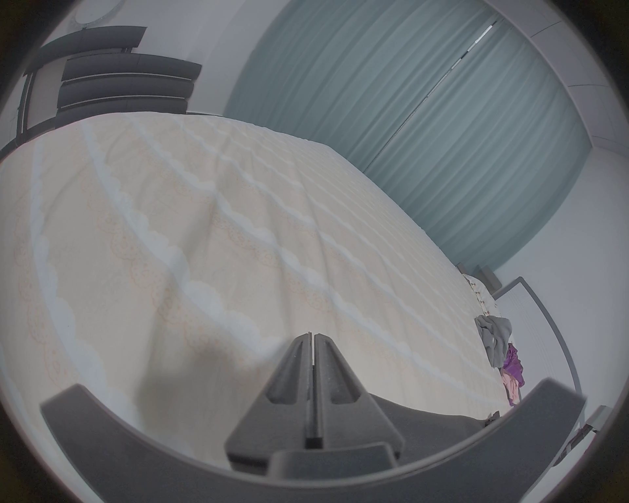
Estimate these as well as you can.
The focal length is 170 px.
From the look of it, the spot at pixel x=432, y=309 is 28.2 cm from the camera.
The z-distance from the camera to the spot at pixel x=428, y=139 is 102.3 cm.
From the viewpoint of this photo, the spot at pixel x=293, y=317 is 11.7 cm away.
In camera coordinates, the spot at pixel x=253, y=140 has a depth of 31.5 cm.
The z-distance from the camera to the spot at pixel x=450, y=176 is 108.6 cm.
